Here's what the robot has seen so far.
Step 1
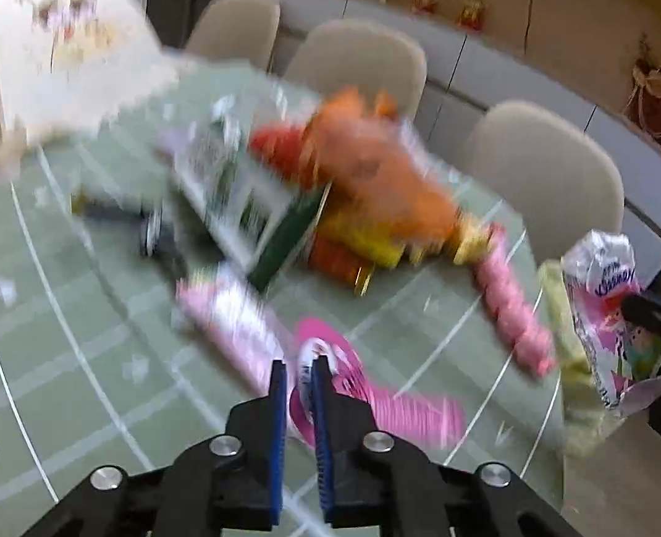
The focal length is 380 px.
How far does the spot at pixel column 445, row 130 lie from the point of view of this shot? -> 1.076 m.
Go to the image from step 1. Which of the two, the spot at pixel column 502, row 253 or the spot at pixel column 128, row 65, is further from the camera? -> The spot at pixel column 128, row 65.
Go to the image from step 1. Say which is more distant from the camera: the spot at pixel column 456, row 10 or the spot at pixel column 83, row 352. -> The spot at pixel column 456, row 10.
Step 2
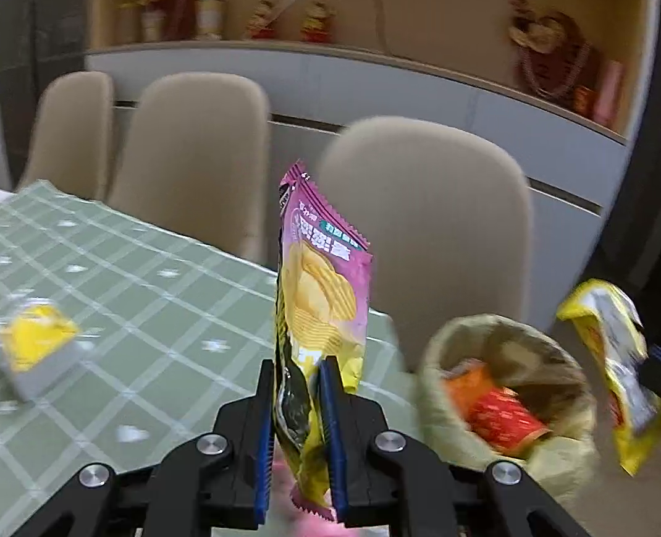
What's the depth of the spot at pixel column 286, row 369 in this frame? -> 0.106 m.
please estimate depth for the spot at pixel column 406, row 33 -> 0.970 m.
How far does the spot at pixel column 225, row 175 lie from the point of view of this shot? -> 0.849 m.
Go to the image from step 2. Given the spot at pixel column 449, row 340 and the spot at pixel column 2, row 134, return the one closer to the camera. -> The spot at pixel column 449, row 340.
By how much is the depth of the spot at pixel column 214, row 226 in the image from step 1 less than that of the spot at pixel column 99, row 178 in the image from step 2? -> 0.775 m.
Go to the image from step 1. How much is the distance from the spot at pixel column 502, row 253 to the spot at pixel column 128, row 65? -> 0.524 m.
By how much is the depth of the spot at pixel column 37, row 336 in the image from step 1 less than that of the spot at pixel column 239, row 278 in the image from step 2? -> 0.189 m.
